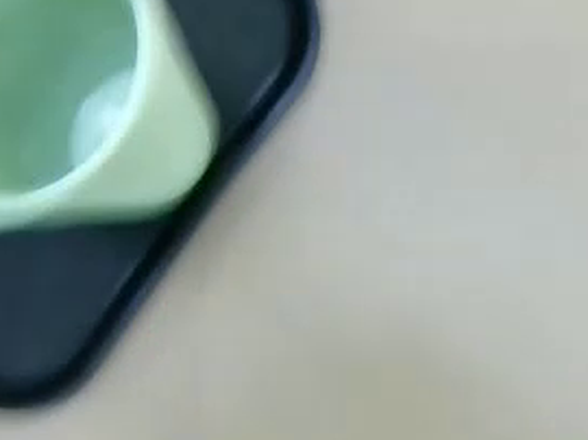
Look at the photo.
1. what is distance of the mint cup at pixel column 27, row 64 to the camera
approximately 29.1 cm
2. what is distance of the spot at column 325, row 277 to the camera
approximately 35.1 cm
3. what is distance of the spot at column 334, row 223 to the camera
approximately 35.2 cm
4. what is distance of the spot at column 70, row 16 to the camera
approximately 27.9 cm
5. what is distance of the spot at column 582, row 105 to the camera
approximately 34.7 cm
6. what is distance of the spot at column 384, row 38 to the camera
approximately 35.3 cm
